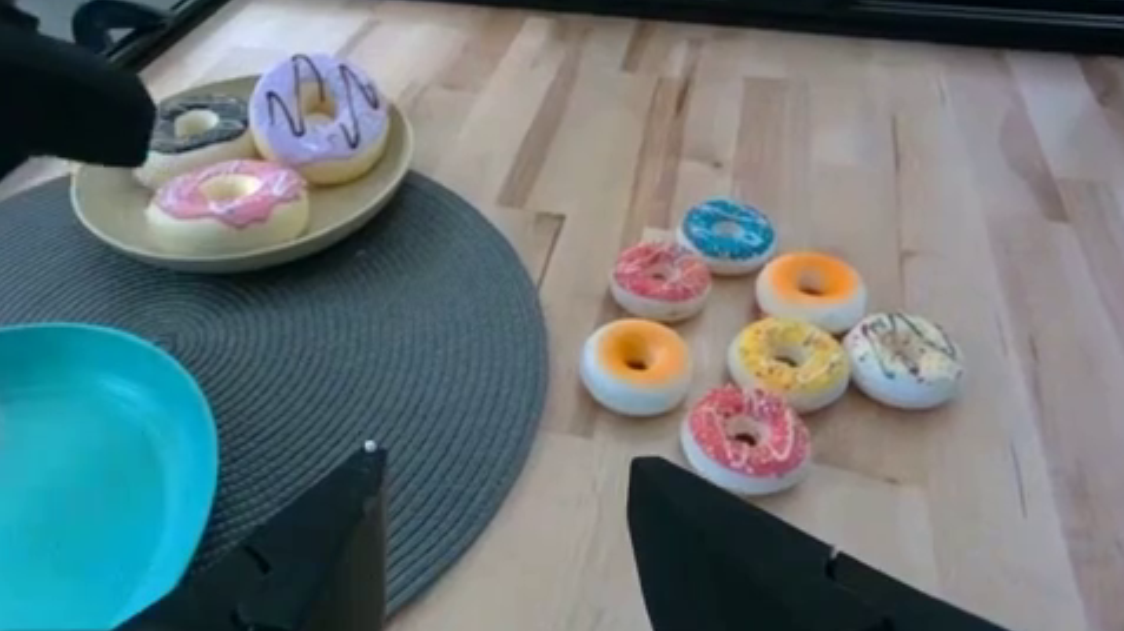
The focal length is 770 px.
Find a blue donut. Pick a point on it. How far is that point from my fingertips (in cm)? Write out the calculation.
Where the fingertips would meet: at (521, 486), depth ≈ 11.0 cm
Blue donut: at (729, 229), depth ≈ 39.2 cm
Ahead = object depth - fingertip depth = 39.2 - 11.0 = 28.2 cm
Right of the fingertips ≈ 13.3 cm
Down from the fingertips ≈ -8.2 cm
Distance = √(ahead² + right² + down²) = √(28.2² + 13.3² + (-8.2)²) = 32.2 cm
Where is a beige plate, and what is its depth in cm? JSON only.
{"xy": [109, 196], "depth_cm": 44.3}
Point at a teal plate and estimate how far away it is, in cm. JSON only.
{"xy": [48, 535], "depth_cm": 29.7}
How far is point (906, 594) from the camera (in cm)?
6.8
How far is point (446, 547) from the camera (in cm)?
28.8
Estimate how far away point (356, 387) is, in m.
0.348
